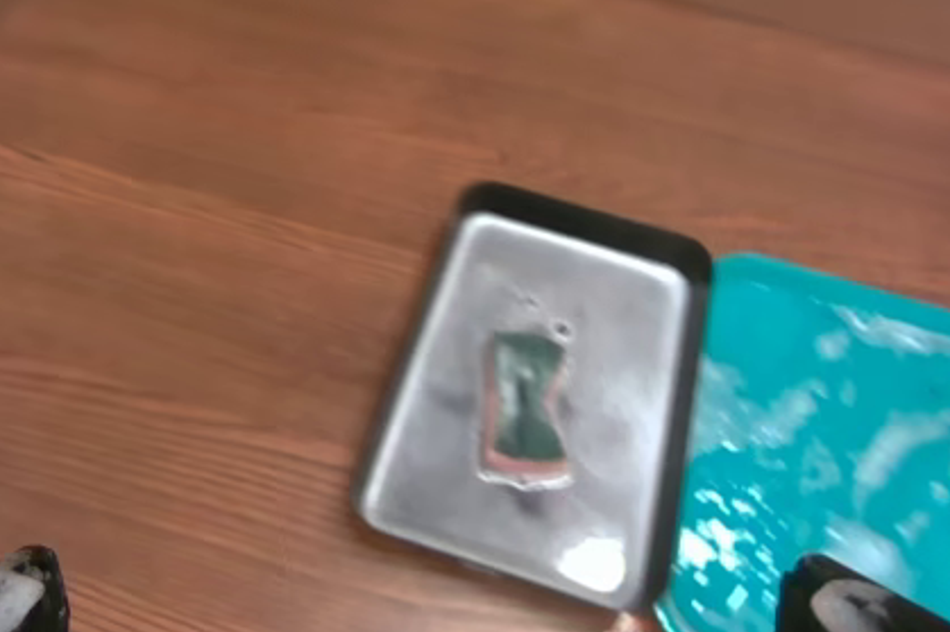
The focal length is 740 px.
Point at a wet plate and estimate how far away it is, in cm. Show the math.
Position in the image: (520, 472)
Endpoints: (410, 345), (680, 433)
Size in the image = sqrt((680 - 410)^2 + (433 - 345)^2) = 284 px
Actual size ≈ 18.8 cm
Depth = focal length * actual size / size in the image = 740 * 18.8 / 284 = 49.0 cm
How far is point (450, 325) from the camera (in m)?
0.515
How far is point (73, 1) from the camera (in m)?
0.665
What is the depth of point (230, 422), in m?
0.478
